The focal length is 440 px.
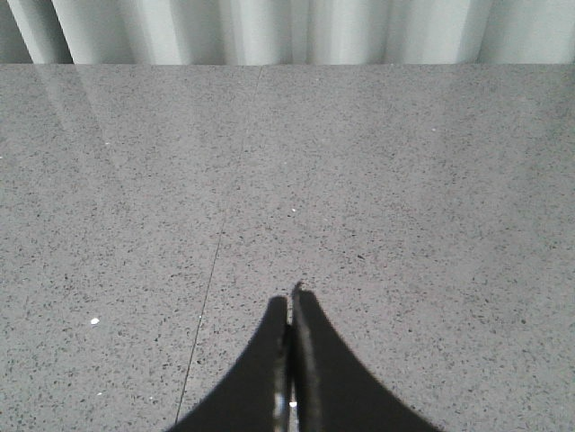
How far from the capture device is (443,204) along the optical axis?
0.416 m

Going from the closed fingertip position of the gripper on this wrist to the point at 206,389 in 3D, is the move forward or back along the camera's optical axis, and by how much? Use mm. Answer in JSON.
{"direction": "forward", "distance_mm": 177}

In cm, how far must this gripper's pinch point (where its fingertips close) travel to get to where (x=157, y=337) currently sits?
23.5

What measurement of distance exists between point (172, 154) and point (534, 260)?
364 mm

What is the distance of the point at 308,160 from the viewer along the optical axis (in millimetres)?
472

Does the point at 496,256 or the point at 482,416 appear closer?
the point at 482,416

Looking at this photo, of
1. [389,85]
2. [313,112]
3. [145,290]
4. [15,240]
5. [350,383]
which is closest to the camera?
[350,383]

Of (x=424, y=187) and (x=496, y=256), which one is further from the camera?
(x=424, y=187)

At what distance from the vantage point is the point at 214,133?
1.686 ft

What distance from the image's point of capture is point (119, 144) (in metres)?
0.504

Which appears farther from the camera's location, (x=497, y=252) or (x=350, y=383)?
(x=497, y=252)

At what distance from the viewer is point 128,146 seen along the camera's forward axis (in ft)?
1.642

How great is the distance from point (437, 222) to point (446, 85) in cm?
26.1

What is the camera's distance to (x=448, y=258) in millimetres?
369

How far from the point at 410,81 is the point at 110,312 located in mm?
465

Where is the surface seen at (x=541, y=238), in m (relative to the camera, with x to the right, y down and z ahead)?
(0.220, 0.028, 0.383)

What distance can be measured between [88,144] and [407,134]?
0.362 metres

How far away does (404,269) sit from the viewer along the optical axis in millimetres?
361

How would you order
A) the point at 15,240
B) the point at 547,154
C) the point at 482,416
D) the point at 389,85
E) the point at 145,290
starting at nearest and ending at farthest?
1. the point at 482,416
2. the point at 145,290
3. the point at 15,240
4. the point at 547,154
5. the point at 389,85

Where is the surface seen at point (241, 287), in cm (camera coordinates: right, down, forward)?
(-3.5, 6.5, 35.3)

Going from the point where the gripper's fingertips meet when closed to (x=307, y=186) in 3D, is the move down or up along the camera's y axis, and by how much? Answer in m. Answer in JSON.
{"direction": "up", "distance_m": 0.051}

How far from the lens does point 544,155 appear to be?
468 millimetres

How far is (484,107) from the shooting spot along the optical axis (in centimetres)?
54.0

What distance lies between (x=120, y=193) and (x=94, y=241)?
0.209 feet

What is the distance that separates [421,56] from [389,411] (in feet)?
2.131

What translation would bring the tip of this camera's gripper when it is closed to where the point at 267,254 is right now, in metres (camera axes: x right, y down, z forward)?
(-0.018, 0.010, 0.260)

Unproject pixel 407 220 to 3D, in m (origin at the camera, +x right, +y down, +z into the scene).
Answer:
(0.112, 0.013, 0.403)
